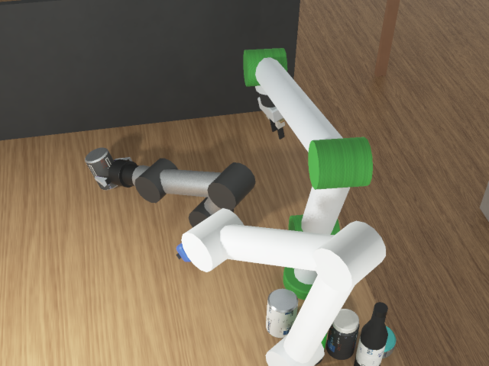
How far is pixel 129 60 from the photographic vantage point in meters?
2.193

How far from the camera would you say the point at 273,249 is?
1278mm

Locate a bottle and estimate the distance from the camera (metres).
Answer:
(373, 338), 1.559 metres

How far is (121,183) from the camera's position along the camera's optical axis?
1.982 m

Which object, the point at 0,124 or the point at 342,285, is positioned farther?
the point at 0,124

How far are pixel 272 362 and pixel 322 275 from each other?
15.35 inches

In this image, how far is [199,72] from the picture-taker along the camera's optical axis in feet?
7.475

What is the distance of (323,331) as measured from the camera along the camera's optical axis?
140.0 centimetres

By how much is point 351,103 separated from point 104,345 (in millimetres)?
2677

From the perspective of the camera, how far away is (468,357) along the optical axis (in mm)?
2778

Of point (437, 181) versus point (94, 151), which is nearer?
point (94, 151)

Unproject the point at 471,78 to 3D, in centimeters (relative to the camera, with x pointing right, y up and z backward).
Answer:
(138.4, 63.7, -427.0)

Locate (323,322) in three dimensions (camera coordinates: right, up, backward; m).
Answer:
(0.155, -0.274, -1.366)

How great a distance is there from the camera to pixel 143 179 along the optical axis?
6.152 feet

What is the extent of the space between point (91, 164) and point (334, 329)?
2.817 ft

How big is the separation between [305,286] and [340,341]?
0.216 m

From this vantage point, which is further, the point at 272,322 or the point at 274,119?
the point at 274,119

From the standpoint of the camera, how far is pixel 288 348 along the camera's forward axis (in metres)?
1.494
